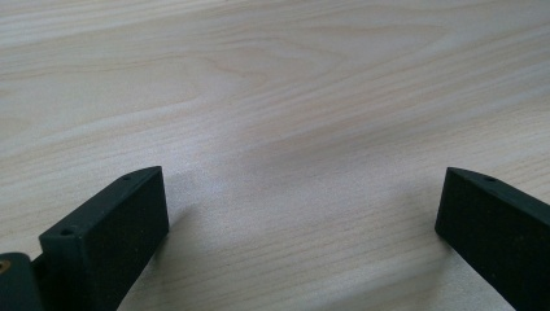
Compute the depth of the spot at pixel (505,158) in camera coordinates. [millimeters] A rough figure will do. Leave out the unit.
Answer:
136
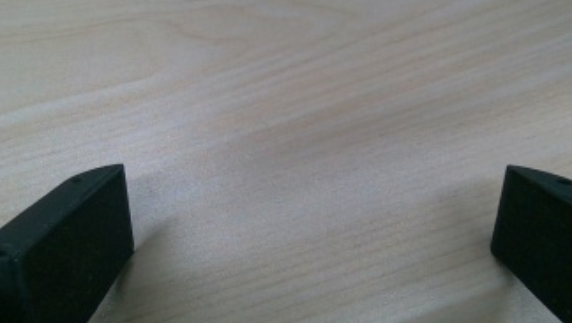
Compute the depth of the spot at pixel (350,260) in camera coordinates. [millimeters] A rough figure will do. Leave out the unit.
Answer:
120
